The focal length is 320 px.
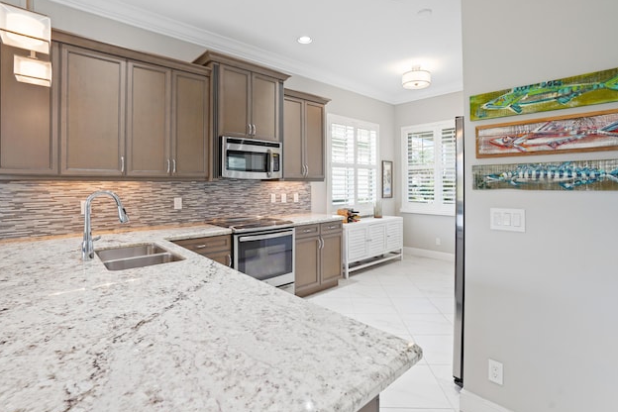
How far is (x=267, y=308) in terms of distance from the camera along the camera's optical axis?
1.01 metres

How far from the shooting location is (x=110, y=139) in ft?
8.78

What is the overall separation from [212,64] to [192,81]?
0.28m

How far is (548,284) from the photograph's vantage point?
162cm

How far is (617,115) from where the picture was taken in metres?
1.42

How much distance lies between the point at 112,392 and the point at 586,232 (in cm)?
193

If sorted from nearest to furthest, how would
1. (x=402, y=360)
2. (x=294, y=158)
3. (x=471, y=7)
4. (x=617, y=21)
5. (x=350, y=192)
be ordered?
(x=402, y=360) < (x=617, y=21) < (x=471, y=7) < (x=294, y=158) < (x=350, y=192)

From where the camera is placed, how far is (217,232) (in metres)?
2.91

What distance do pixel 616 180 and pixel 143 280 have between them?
210 cm

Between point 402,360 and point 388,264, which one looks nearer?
point 402,360

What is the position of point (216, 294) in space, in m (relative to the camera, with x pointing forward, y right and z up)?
(1.14, -0.33, -0.32)

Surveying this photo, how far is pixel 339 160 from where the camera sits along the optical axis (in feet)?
16.7

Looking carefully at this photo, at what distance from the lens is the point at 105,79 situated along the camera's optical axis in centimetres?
265

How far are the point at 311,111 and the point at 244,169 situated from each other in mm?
1436

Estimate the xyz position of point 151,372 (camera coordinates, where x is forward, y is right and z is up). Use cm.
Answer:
(65, -32, -34)

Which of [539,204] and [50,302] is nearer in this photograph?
[50,302]

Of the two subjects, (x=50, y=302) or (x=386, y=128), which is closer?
(x=50, y=302)

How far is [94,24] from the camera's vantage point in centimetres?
291

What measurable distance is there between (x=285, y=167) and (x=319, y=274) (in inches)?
54.5

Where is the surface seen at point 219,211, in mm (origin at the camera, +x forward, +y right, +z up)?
(3661, -1027, -63)

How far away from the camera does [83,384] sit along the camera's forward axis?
61 cm

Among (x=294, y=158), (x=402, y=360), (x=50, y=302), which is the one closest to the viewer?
(x=402, y=360)

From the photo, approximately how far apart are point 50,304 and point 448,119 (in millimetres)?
5812
